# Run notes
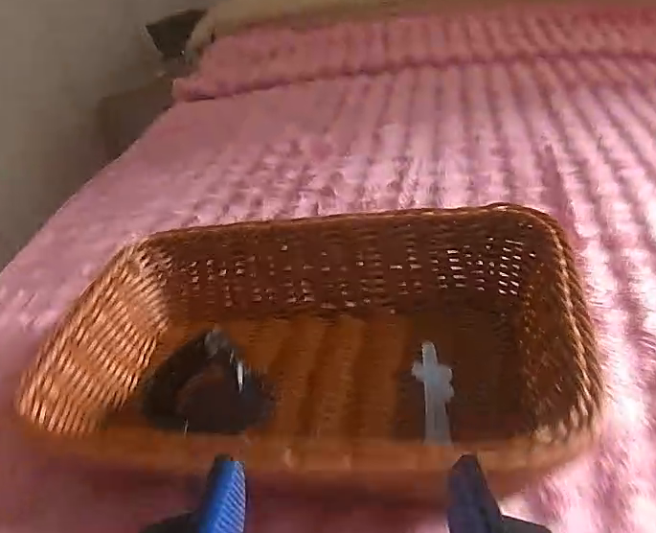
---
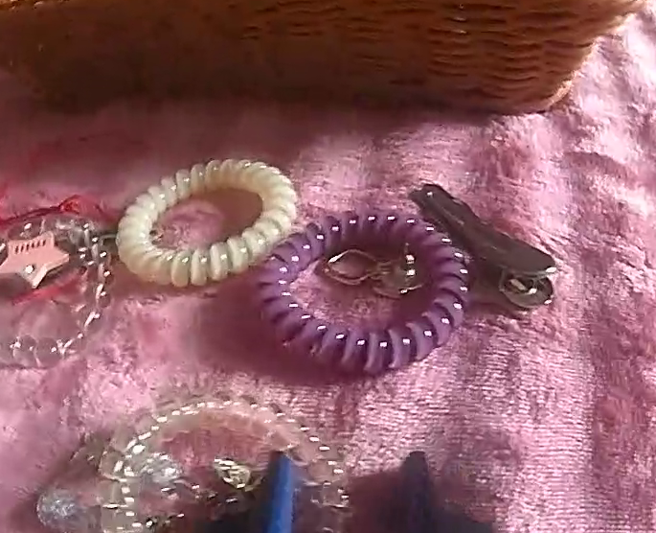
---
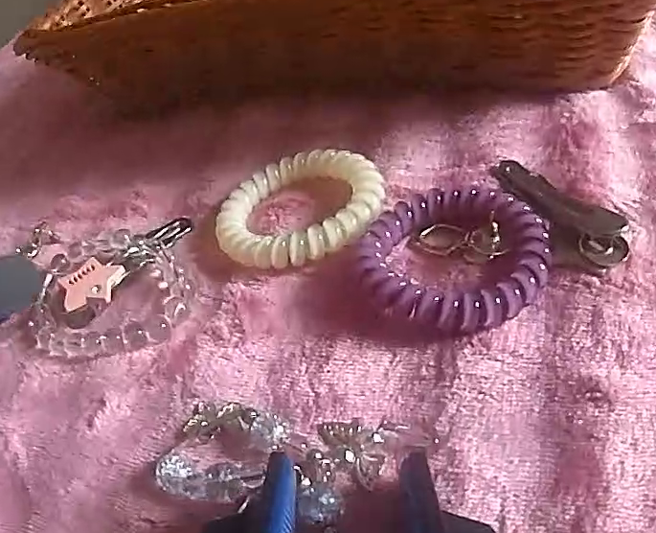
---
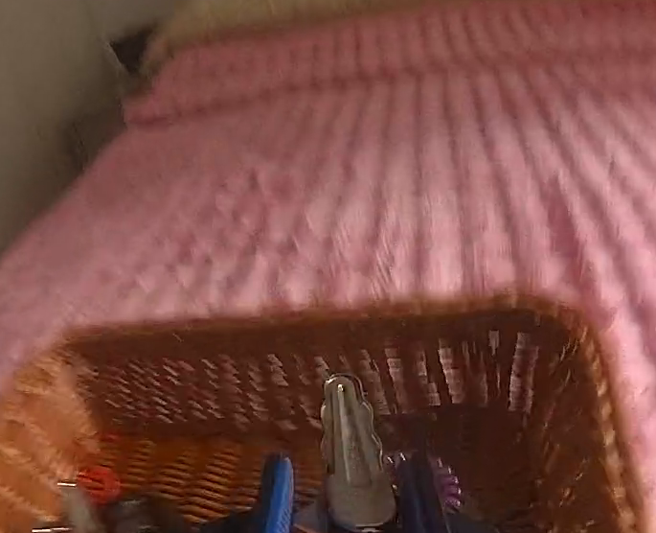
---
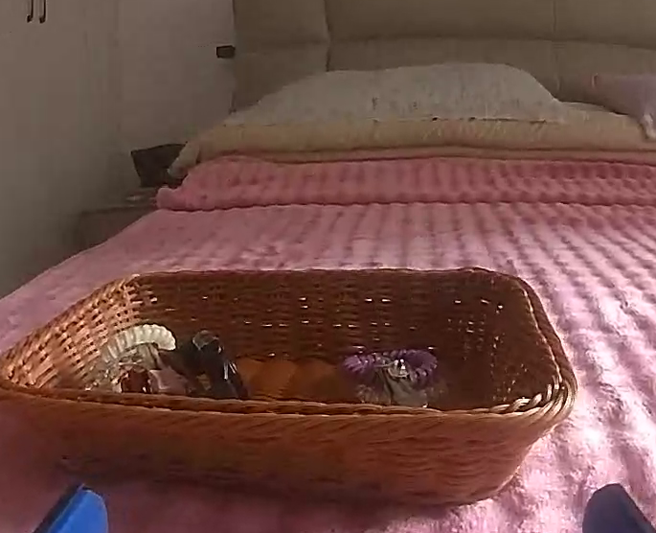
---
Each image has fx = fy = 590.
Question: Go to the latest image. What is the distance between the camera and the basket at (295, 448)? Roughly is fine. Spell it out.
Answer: twenty-three centimetres

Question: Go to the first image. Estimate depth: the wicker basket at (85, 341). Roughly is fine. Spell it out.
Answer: thirty-four centimetres

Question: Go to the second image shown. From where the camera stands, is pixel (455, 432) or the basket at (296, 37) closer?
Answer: pixel (455, 432)

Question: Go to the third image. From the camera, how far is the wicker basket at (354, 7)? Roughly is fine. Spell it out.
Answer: nineteen centimetres

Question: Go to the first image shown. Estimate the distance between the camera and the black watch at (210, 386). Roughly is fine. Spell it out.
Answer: twenty-nine centimetres

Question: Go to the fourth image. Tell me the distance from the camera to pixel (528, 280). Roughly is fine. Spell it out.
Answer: thirty-five centimetres

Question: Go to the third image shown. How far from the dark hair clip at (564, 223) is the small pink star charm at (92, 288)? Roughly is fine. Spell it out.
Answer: fifteen centimetres

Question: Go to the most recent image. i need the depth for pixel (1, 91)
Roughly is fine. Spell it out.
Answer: one hundred forty centimetres

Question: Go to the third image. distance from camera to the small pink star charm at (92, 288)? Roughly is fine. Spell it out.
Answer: nineteen centimetres

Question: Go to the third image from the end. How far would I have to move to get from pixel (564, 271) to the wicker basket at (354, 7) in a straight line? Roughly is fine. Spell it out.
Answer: eleven centimetres

